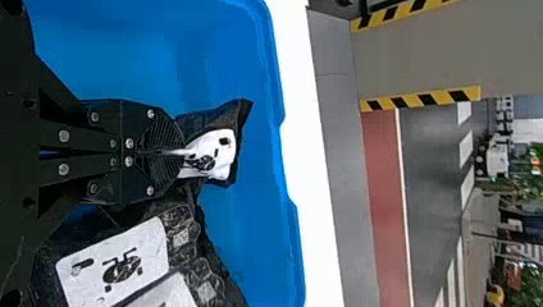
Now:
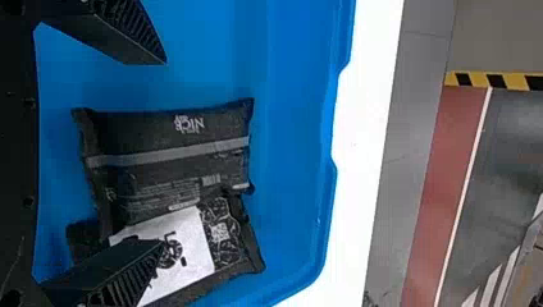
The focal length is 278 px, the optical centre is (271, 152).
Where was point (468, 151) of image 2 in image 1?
[396, 164]
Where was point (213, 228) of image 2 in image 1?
[199, 289]
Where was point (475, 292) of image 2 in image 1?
[441, 291]
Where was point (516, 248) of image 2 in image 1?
[459, 240]
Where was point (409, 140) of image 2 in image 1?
[346, 165]
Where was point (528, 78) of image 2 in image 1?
[420, 97]
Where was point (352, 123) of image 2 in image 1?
[297, 164]
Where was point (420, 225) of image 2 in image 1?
[377, 241]
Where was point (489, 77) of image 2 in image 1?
[393, 100]
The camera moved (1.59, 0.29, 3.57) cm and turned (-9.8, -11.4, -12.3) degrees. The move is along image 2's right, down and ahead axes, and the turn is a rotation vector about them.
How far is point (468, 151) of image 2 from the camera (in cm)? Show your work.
Match in image 1: (396, 164)
Lens distortion: small
With the camera's turn undone = (396, 164) rotated by (9.8, 11.4, 12.3) degrees = (469, 151)
Parallax in x = 469 - 468 = 1 px, too small to triangulate
Estimated depth ≈ 262.0 cm
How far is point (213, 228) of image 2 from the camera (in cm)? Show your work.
Match in image 1: (199, 289)
Lens distortion: small
With the camera's turn undone = (199, 289) rotated by (9.8, 11.4, 12.3) degrees = (238, 220)
Parallax in x = 238 - 213 = 25 px
Pixels from centre = 238 - 271 = -33 px
Depth = (focal length × move right - pixels from centre × move ahead) / parallax = (278 × 1.59 - (-33) × 3.57) / 25 = (442.02 - (-117.81)) / 25 = 559.83 / 25 = 22.4 cm
